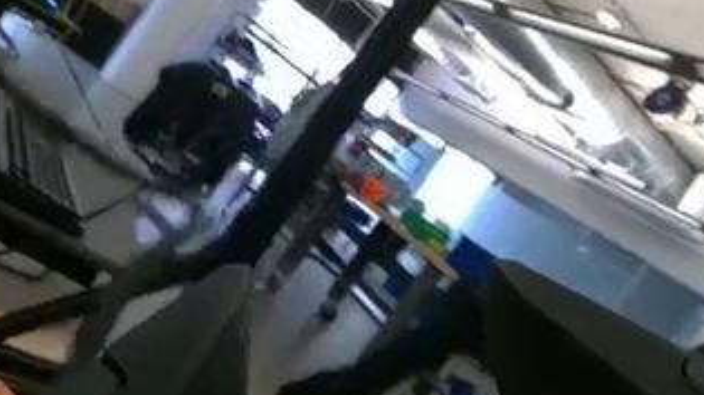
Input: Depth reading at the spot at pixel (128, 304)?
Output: roughly 0.78 meters
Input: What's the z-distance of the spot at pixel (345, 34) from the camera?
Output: roughly 5.44 meters
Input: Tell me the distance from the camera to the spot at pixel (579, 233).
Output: roughly 5.70 meters
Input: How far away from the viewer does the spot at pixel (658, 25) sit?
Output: roughly 4.68 meters
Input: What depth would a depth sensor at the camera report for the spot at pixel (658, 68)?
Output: roughly 3.55 meters
